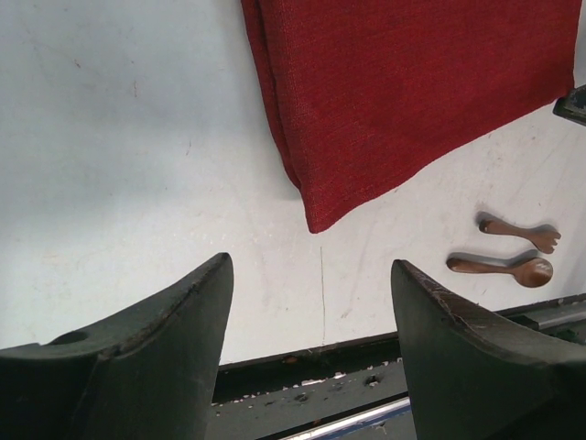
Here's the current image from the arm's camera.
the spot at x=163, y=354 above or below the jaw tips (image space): Below
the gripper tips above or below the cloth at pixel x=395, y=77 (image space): Below
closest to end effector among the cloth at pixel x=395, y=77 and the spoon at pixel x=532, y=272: The cloth
